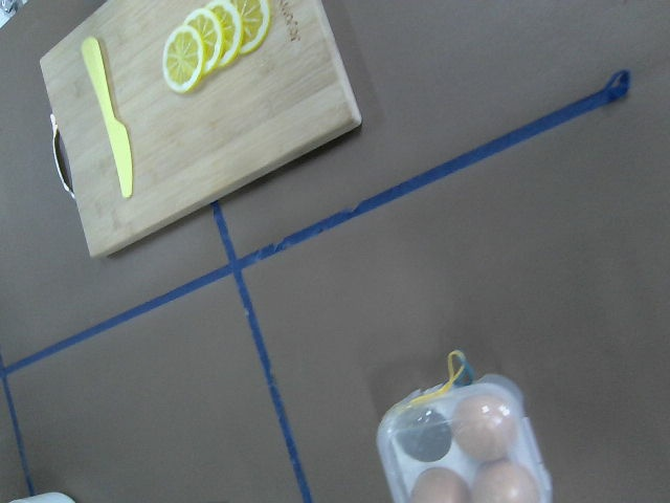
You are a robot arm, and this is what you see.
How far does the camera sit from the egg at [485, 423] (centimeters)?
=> 31.2 cm
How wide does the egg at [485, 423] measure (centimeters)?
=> 4.2 cm
